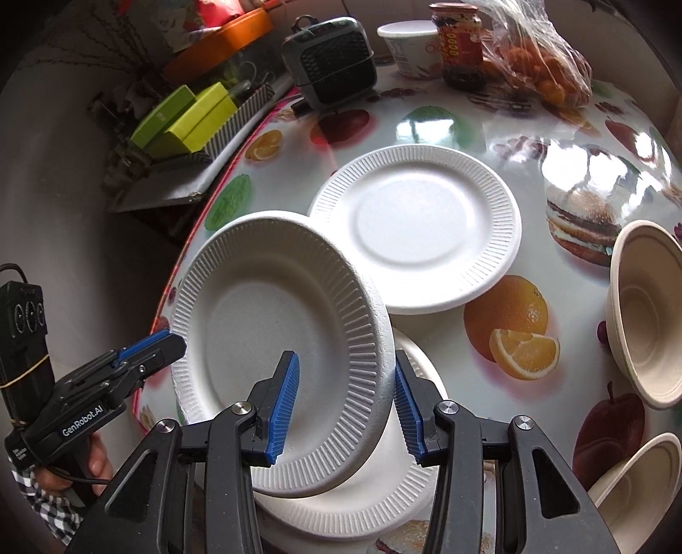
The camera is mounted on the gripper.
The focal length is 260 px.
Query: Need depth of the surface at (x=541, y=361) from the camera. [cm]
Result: 13.5 centimetres
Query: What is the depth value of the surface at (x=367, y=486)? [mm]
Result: 143 millimetres
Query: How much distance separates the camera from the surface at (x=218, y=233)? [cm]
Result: 16.0 centimetres
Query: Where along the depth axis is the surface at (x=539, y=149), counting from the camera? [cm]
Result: 18.8 centimetres
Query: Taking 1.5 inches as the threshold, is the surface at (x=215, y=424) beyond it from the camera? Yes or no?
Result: yes
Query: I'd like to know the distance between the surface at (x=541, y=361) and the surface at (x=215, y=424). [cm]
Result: 18.8 centimetres
